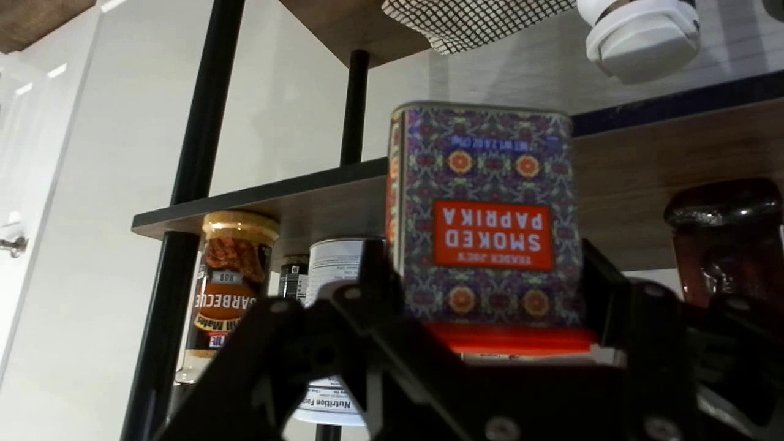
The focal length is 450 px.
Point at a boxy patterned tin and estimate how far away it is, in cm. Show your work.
Position in the image: (482, 236)
Opposite edges: (484, 323), (488, 107)
Size in the image = sqrt((488 - 484)^2 + (323 - 107)^2) = 216 px
Real size: about 6.7 cm
Distance = focal length * real size / size in the image = 450 * 6.7 / 216 = 14.0 cm
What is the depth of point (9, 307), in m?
1.197
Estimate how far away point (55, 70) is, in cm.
158.3
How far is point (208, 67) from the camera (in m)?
0.447
